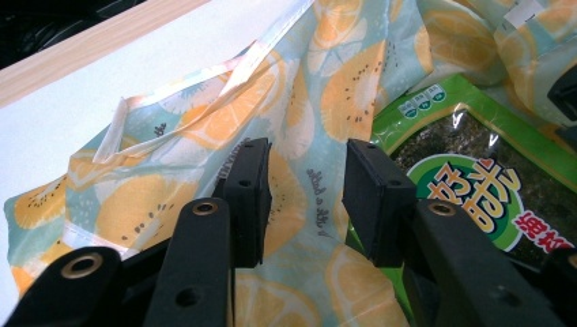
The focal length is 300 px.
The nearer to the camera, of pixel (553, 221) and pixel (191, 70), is pixel (553, 221).
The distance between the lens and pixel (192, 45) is 23.8 cm.
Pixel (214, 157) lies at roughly 11.4 cm from the camera.
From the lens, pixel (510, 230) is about 12.1 cm away.
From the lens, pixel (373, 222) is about 8.2 cm away.
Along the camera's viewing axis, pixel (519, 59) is 12.6 cm out.
